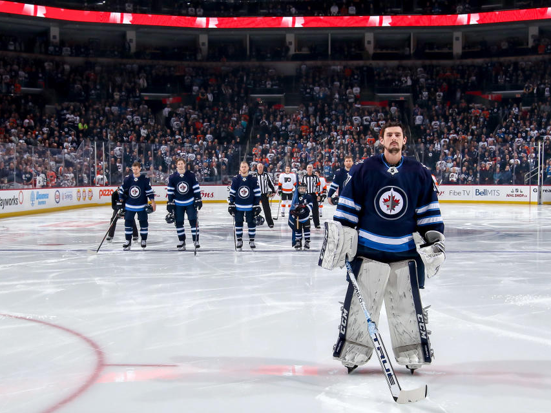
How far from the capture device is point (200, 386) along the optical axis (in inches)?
124

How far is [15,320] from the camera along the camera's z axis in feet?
15.1

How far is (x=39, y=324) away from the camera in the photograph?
177 inches

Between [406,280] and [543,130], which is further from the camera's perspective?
[543,130]

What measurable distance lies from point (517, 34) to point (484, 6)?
2.59 meters

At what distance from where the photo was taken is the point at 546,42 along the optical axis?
30257 mm

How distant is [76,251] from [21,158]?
8.43 metres

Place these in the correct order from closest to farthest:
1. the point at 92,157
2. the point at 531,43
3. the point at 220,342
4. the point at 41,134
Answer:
the point at 220,342
the point at 92,157
the point at 41,134
the point at 531,43

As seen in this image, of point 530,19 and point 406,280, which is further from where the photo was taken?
point 530,19

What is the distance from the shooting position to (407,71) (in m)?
31.6

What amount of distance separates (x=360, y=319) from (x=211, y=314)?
6.08ft

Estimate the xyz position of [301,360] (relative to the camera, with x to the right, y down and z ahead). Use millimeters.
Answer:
(165, 985, 3598)

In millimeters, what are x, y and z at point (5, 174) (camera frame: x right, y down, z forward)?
(-7376, -873, 15371)

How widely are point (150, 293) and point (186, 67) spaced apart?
92.0 ft

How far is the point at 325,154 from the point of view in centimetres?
2117

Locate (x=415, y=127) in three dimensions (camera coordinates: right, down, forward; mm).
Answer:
(7076, -4012, 28527)

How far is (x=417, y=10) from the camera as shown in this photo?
103 feet

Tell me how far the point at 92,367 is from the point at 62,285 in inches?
116

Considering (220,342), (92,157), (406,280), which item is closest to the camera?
(406,280)

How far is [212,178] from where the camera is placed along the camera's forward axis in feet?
74.3

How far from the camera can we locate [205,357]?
3.65 m

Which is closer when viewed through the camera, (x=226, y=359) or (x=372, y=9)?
(x=226, y=359)

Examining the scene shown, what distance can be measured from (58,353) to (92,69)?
29005 millimetres
